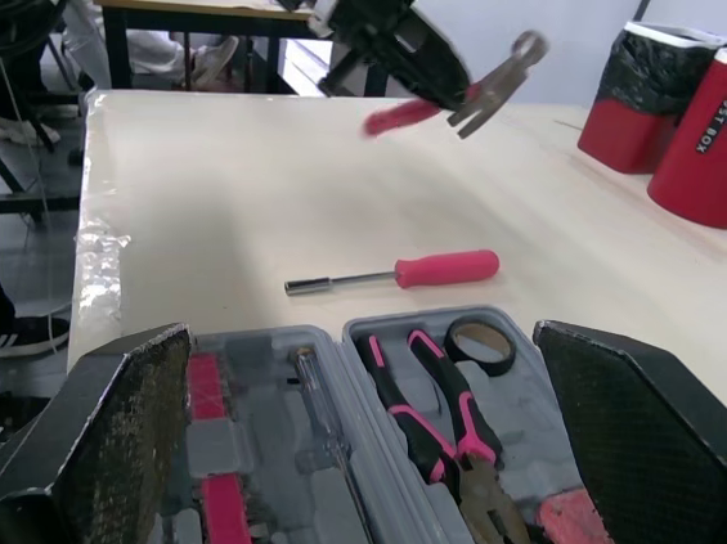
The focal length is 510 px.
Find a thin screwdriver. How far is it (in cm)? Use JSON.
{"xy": [445, 269], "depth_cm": 36.8}
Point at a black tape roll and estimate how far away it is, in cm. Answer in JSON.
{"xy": [474, 328], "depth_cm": 31.7}
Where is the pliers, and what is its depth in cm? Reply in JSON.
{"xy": [462, 466], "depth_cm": 24.0}
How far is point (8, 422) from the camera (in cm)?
97.1
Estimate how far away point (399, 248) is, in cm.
41.5
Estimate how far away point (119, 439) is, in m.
0.067
